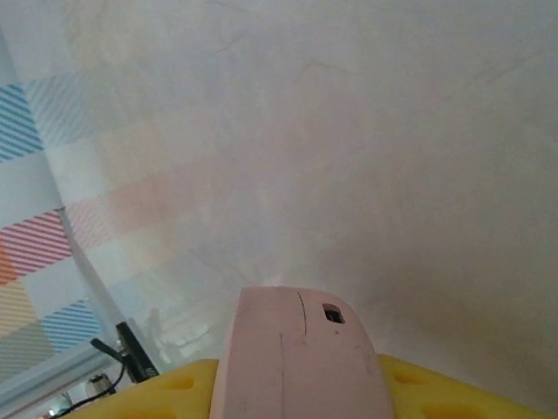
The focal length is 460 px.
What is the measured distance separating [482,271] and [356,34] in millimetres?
48

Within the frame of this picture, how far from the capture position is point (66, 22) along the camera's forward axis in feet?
0.761

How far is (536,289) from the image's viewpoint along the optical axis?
0.071 metres

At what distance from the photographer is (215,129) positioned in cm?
14.2

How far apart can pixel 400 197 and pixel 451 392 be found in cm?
3.6

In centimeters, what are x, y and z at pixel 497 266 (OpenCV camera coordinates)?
(3.7, 1.0, 7.6)

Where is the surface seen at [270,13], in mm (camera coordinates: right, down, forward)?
(-2, -43, 99)

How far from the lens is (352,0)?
0.262 ft

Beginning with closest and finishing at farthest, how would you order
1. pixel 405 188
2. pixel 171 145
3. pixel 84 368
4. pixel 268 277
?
1. pixel 405 188
2. pixel 268 277
3. pixel 171 145
4. pixel 84 368

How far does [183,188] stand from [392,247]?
0.358 ft

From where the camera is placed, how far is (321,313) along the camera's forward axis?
8.3cm

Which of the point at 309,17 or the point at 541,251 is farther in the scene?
the point at 309,17

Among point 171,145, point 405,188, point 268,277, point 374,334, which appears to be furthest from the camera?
point 171,145

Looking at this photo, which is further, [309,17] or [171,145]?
[171,145]

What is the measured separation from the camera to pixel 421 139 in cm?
7.9

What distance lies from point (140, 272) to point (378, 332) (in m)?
0.234

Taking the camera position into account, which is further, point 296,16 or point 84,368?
point 84,368

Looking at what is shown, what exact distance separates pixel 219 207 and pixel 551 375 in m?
0.113

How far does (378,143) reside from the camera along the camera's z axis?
88mm

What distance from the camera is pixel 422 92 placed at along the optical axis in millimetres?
75

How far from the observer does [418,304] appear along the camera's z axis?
96 mm

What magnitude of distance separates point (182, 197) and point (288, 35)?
106 millimetres

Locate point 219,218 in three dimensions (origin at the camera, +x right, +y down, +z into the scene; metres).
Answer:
(-0.021, 0.003, 0.166)
